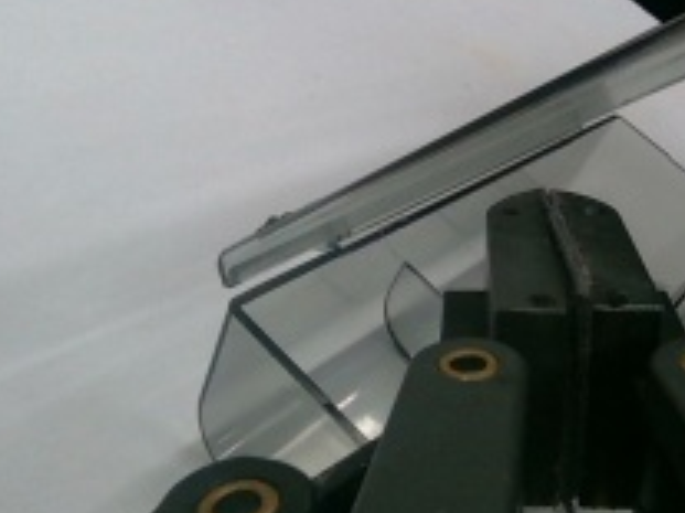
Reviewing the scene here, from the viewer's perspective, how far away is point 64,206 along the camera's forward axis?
198 mm

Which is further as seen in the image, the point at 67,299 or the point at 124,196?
the point at 124,196

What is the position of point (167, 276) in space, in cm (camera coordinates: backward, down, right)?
(-19.3, 0.5, -4.3)

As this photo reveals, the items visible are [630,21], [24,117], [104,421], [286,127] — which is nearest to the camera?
[104,421]

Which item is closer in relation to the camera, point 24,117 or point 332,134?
point 24,117

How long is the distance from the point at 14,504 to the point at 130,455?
22 millimetres

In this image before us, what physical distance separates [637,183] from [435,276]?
3.67 inches

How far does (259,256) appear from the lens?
142 mm

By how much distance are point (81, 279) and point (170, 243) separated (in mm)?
25

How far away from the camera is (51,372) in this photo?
0.165m

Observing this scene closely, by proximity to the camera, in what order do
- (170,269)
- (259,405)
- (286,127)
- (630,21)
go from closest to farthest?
(259,405)
(170,269)
(286,127)
(630,21)

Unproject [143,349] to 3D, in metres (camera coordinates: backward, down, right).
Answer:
(-0.176, 0.021, -0.044)

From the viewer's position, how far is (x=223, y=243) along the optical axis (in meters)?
0.206

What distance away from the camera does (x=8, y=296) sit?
0.174m

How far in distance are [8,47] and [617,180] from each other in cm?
20.5

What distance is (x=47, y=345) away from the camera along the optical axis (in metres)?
0.169

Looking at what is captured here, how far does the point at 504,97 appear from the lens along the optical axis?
332mm

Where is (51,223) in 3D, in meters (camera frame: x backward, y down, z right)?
(-0.192, -0.008, -0.070)

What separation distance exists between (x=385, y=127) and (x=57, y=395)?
0.159m

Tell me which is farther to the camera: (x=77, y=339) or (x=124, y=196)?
(x=124, y=196)

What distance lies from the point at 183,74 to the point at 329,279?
0.129 m

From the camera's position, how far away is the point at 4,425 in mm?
154

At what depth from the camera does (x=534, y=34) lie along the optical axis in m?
0.402
